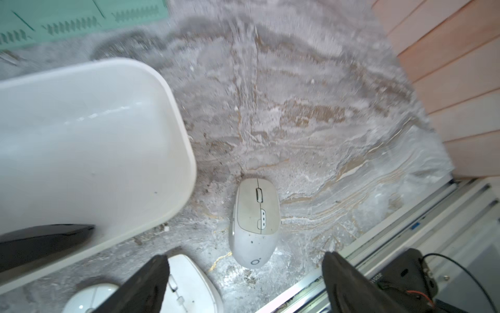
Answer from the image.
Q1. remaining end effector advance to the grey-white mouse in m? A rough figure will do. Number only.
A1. 0.09

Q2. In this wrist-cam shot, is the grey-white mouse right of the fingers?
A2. yes

